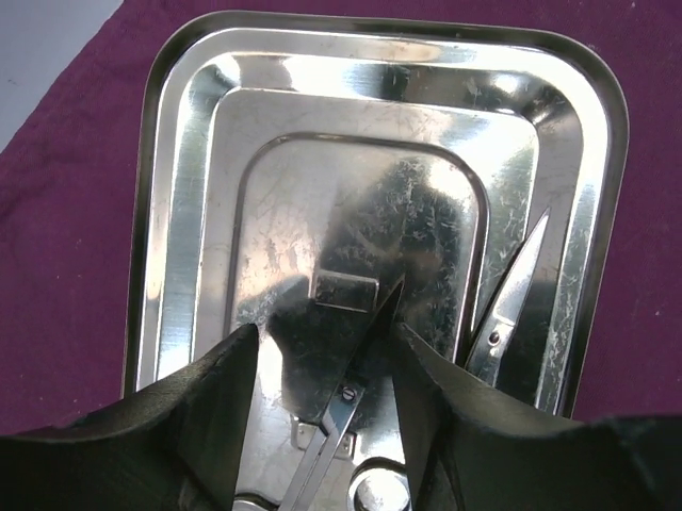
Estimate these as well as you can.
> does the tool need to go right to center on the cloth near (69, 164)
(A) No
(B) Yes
(A)
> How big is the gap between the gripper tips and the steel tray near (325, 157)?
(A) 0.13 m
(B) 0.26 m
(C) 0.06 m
(C)
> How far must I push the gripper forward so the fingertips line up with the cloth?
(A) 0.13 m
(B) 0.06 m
(B)
